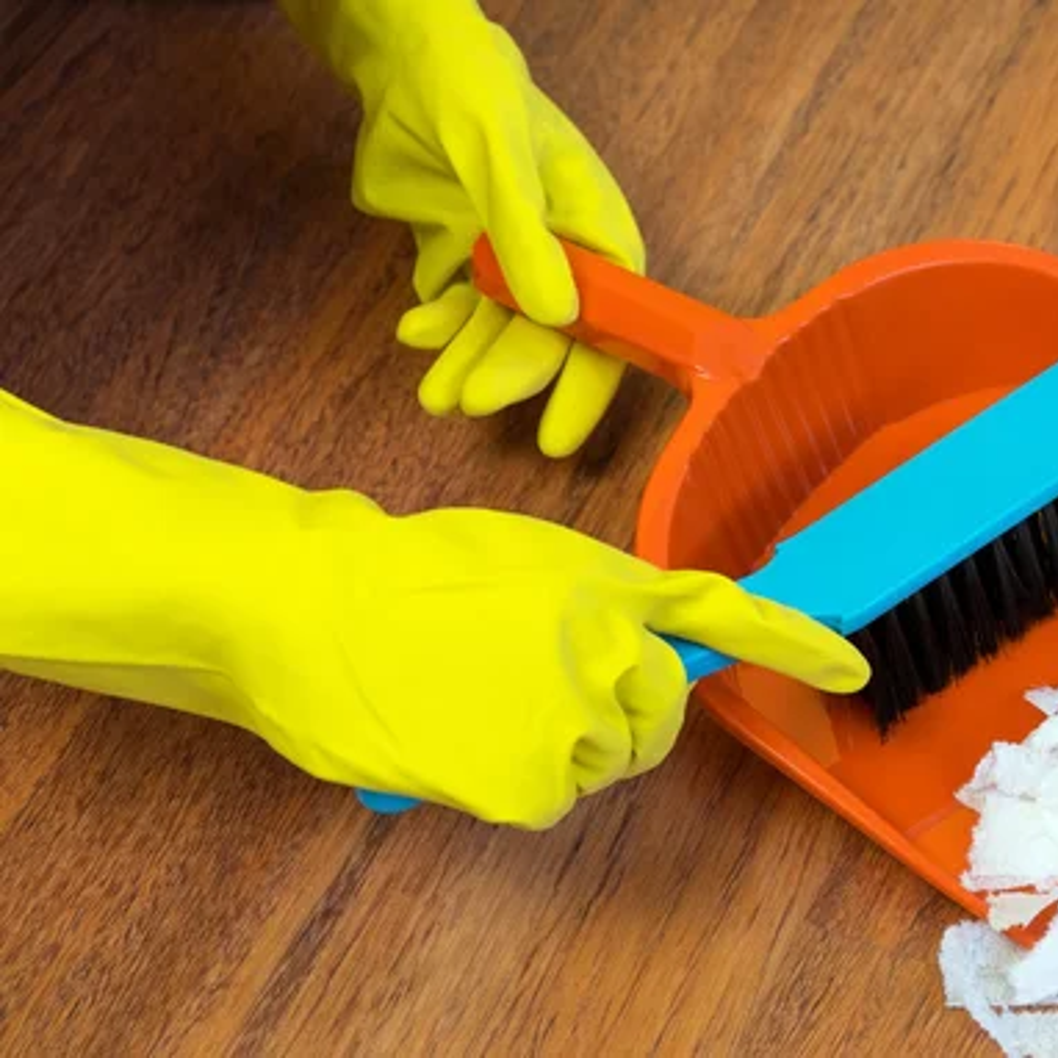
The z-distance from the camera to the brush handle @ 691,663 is 763 millimeters.
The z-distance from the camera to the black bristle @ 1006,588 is 832 millimeters.
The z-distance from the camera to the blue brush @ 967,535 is 792 millimeters.
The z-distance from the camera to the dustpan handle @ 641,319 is 839 millimeters.
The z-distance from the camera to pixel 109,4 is 996 millimeters.
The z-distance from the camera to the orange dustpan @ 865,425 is 878 millimeters.
